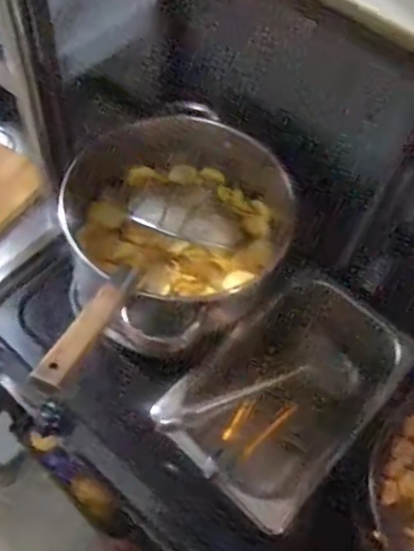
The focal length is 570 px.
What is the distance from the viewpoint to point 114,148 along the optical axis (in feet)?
2.497

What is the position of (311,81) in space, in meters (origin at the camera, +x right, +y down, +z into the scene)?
(0.146, -0.271, 0.794)

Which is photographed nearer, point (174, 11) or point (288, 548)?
point (174, 11)

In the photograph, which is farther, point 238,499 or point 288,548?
point 288,548

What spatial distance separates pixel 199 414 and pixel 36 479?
0.931 metres

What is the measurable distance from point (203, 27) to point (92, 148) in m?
0.216

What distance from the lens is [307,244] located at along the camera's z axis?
2.861 ft

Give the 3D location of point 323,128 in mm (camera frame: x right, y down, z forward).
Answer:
(166, -212, 820)

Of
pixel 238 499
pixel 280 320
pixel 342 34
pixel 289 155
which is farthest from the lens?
pixel 289 155

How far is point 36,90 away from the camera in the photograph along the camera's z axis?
0.643m

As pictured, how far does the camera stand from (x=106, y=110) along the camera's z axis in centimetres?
73.3

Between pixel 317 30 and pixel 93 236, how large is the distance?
1.332ft

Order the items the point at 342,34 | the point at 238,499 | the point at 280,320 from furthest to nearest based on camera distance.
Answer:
1. the point at 342,34
2. the point at 280,320
3. the point at 238,499

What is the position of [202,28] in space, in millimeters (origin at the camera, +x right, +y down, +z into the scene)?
(-6, -324, 740)

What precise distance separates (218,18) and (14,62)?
28.2 centimetres

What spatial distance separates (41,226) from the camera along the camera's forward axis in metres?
0.869

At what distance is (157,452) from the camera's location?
0.815 m

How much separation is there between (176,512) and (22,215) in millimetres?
495

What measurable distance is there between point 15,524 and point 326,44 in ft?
3.976

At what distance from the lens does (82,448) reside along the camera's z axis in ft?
2.563

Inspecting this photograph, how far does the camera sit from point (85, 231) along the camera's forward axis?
2.296ft

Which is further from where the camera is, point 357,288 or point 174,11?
point 357,288

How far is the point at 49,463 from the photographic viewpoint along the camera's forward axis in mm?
995
